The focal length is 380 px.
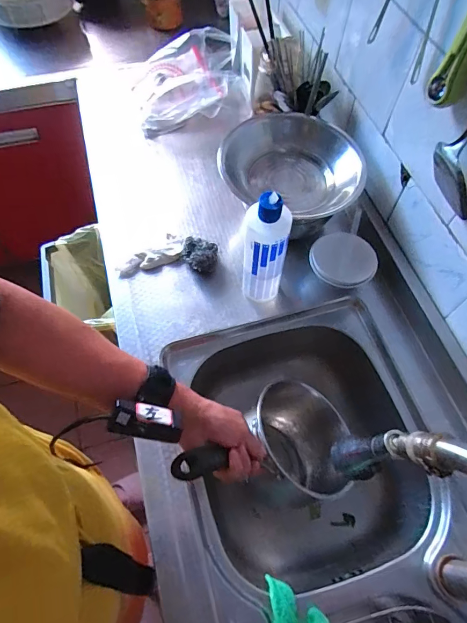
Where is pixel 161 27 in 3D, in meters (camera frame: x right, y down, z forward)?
(-0.197, -0.782, 1.040)

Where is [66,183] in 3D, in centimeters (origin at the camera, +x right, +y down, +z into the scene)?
(-51.9, -39.7, 117.2)

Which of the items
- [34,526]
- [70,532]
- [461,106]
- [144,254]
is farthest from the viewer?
[144,254]

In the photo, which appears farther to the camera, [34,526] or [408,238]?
[408,238]

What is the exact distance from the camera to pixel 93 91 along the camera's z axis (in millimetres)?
948

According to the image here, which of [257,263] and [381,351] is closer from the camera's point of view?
[257,263]

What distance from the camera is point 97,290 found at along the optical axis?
0.869 meters

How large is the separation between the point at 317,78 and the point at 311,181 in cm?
18.0

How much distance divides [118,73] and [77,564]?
1019 mm

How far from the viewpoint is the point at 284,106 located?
697 mm

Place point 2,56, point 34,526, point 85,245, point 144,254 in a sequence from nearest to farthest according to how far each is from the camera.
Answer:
point 34,526 → point 144,254 → point 85,245 → point 2,56

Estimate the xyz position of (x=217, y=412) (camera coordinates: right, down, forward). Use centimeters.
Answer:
(-1.9, 11.7, 43.7)

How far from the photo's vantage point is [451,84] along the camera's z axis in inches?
17.35

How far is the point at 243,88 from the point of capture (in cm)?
87.2

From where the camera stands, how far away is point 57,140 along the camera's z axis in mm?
1071

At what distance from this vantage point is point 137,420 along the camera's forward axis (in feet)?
1.206

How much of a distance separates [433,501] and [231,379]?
37.6 cm

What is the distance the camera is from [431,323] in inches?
25.14

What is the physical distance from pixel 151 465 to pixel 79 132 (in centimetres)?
94.5

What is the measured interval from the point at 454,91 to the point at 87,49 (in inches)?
42.14

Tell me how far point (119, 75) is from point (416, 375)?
947mm

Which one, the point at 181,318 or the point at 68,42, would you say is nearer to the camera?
the point at 181,318

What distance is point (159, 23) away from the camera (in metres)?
1.029
